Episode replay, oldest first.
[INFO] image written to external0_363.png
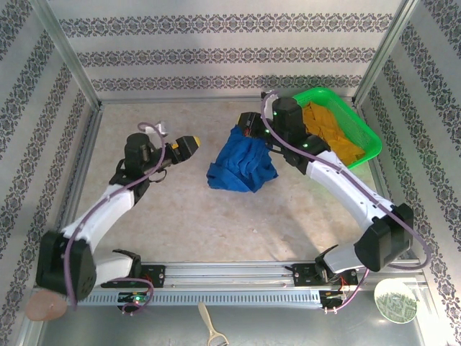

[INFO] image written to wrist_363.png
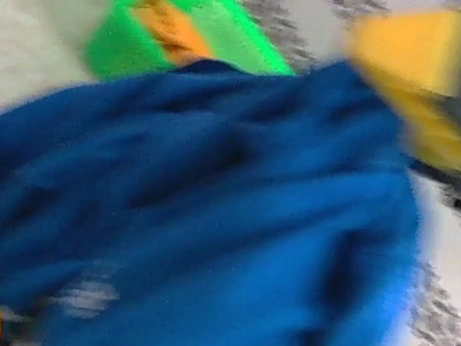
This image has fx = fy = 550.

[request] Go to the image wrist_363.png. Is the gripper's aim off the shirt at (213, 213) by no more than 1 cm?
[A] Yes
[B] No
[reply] [B]
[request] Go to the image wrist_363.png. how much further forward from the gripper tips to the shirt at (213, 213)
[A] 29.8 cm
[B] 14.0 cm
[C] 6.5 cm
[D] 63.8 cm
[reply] [C]
